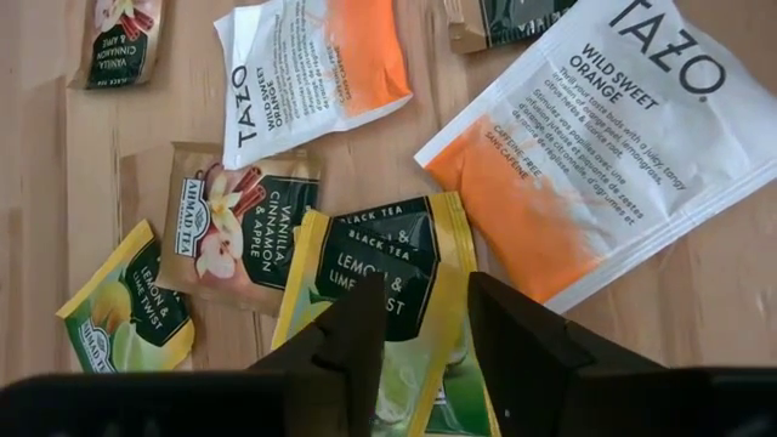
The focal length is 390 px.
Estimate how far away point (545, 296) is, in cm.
10.9
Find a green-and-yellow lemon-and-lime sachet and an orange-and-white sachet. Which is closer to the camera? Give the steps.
Green-and-yellow lemon-and-lime sachet: at (363, 262), depth ≈ 12.9 cm
Orange-and-white sachet: at (596, 145), depth ≈ 10.6 cm
Comparison: 10.6 < 12.9
Closer: orange-and-white sachet
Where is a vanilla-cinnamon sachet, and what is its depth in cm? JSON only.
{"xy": [237, 225], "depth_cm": 15.8}
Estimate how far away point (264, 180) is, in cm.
15.5
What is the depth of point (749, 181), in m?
0.093
